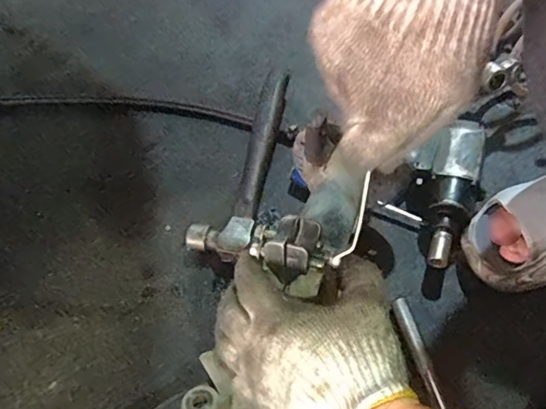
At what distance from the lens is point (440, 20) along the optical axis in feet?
0.77

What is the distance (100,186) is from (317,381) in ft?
1.75

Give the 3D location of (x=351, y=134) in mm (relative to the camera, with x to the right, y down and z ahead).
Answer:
(47, -41, 277)

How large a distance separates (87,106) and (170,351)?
42.9cm

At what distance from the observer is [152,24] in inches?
37.90

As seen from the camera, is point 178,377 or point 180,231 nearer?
point 178,377

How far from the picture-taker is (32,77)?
3.394 ft

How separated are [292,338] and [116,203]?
19.05 inches

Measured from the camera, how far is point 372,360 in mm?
283

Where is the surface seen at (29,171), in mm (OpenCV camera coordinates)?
(-351, -46, 742)

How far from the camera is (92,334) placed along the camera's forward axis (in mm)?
589

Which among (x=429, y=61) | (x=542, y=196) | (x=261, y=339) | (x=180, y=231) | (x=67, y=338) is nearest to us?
(x=429, y=61)

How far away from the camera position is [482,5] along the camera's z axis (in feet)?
0.78

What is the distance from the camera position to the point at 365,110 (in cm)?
25.5

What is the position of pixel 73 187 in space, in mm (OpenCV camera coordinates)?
(-281, -22, 720)

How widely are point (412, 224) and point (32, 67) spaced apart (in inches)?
32.24

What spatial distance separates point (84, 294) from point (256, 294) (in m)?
0.37

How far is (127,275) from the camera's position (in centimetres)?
62.8

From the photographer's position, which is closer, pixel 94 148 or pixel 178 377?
pixel 178 377

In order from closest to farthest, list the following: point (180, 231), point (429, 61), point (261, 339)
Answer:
point (429, 61)
point (261, 339)
point (180, 231)

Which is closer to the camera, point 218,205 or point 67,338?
point 67,338

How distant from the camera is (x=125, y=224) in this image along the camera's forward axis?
667mm

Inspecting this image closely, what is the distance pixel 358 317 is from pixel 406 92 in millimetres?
145
